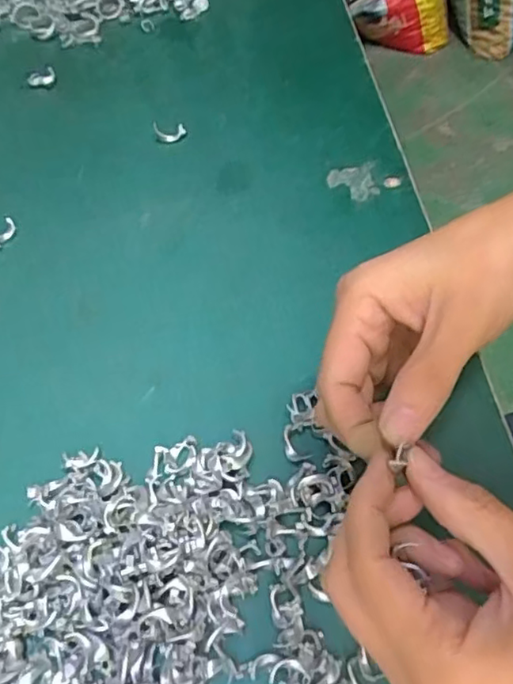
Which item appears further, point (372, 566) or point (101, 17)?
point (101, 17)

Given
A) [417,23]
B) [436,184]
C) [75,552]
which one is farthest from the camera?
[417,23]

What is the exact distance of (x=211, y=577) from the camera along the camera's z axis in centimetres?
26.3

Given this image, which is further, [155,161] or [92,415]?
[155,161]

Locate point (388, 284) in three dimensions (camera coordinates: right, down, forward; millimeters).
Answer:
(48, -21, 225)

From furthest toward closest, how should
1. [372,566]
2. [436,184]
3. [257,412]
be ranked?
[436,184], [257,412], [372,566]

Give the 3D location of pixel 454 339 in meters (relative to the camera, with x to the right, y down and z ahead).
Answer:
(0.069, -0.001, 0.213)

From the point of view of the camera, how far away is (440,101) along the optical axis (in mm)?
1580

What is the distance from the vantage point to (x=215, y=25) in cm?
50.0

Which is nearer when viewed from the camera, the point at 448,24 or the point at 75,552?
the point at 75,552

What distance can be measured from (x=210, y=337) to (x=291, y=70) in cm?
23.2

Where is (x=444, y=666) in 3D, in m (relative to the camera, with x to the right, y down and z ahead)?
(0.049, 0.085, 0.156)

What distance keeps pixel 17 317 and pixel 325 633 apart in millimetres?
241

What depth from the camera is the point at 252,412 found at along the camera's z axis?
315 millimetres

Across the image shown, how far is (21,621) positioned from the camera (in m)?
0.259

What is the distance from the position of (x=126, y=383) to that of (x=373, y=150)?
0.221 m

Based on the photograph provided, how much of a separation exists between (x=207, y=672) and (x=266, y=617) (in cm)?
3.2

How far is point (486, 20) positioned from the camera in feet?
5.329

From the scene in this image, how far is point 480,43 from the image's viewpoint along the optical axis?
64.63 inches

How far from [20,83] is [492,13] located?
5.033 feet

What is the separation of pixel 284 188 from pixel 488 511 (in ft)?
0.868

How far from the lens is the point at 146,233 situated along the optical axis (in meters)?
0.386

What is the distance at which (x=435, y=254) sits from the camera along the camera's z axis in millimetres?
228
